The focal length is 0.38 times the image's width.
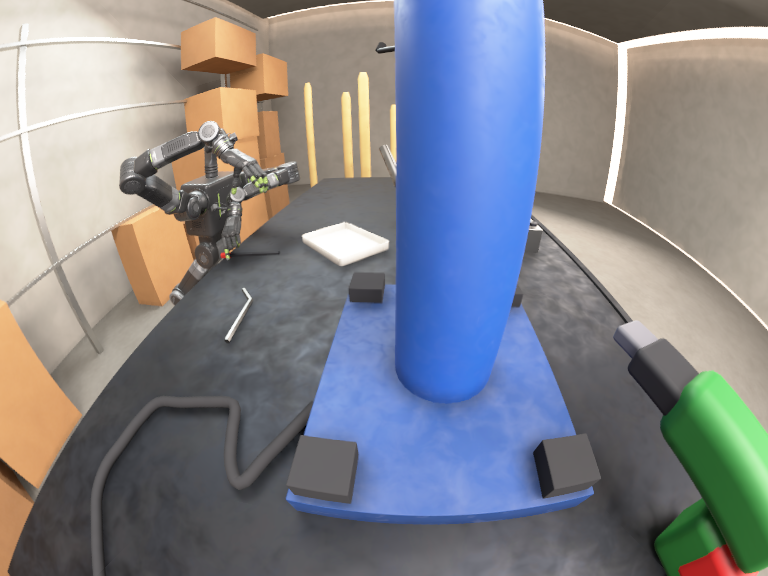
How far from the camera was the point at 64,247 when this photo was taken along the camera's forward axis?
1526 millimetres

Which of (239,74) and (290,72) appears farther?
(290,72)

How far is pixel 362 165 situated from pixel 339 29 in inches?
164.04

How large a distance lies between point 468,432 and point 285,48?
7257 millimetres

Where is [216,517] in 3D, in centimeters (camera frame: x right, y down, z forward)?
(-26.1, 35.8, 30.5)

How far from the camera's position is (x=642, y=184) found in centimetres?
445.3

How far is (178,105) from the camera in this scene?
2.746 metres

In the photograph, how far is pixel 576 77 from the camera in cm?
433.0

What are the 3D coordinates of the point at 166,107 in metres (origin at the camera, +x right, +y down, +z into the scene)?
(-2.812, -2.334, 2.541)

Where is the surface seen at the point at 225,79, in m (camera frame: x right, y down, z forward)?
(-2.210, -2.907, 2.942)

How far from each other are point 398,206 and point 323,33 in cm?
680.0

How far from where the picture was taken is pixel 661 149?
3.608m

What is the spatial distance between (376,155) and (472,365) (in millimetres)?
6272

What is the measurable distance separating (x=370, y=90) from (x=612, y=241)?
5341mm

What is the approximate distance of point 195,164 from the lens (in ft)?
8.219

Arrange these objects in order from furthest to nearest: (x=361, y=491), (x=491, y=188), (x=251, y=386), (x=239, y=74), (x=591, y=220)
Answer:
(x=591, y=220)
(x=239, y=74)
(x=251, y=386)
(x=361, y=491)
(x=491, y=188)

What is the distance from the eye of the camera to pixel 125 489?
0.293m

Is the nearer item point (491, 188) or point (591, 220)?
point (491, 188)

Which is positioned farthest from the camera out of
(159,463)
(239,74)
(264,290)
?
(239,74)

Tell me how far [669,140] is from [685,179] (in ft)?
3.047

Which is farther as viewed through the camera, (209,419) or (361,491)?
(209,419)

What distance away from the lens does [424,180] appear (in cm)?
29.0

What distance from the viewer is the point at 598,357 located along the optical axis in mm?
579
